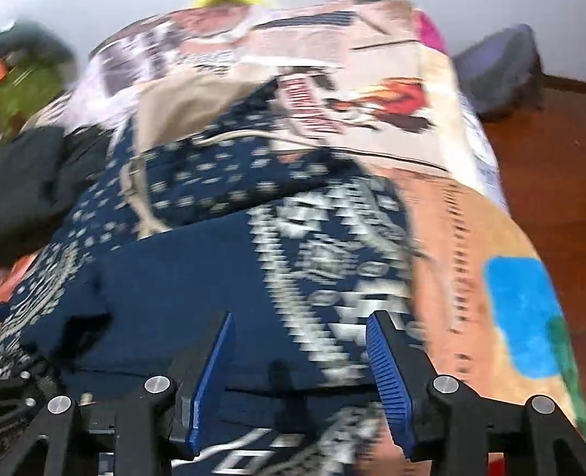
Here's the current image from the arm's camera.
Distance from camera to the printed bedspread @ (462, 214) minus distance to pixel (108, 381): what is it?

2.5 inches

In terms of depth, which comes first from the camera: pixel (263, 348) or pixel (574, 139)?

pixel (263, 348)

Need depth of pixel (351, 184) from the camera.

9.3 inches

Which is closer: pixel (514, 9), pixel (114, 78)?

pixel (114, 78)

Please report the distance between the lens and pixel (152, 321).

8.7 inches

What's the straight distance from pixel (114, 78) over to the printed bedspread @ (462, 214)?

25.3 inches

